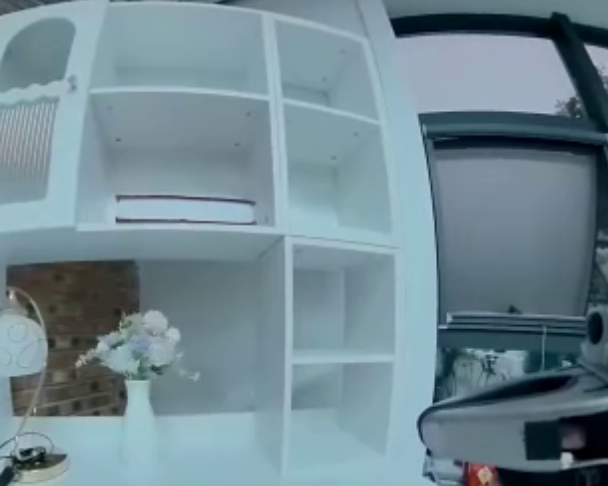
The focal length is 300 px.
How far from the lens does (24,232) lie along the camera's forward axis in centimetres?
42.1

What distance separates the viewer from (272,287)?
2.197 ft

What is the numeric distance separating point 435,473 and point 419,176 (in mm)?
1098

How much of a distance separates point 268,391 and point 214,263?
0.600 m

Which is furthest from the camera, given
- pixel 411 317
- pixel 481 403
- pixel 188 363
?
pixel 188 363

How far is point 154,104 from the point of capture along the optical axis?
639 millimetres

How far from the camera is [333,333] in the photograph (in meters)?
0.866

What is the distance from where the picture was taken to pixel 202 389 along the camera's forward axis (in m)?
0.962

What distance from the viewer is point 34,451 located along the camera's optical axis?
0.354 meters

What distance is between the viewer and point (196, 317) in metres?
1.053

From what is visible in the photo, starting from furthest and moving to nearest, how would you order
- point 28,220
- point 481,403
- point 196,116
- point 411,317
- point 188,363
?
point 188,363
point 411,317
point 196,116
point 28,220
point 481,403

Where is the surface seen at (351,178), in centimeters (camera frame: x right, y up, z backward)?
(13.5, 18.3, -91.4)

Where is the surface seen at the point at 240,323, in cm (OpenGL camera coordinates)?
(-21.9, -27.9, -102.5)

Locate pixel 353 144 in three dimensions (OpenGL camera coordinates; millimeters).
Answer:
(138, 270, -884)

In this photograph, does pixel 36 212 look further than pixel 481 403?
Yes

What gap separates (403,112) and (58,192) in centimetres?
98.6

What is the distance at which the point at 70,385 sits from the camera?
2.399 ft

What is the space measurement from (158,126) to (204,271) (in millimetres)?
561

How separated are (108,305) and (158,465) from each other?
716 millimetres

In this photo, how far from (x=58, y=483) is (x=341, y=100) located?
1.237 m

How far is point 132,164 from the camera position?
0.763 m

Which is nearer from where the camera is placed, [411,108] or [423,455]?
[423,455]

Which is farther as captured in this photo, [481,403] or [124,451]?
[124,451]
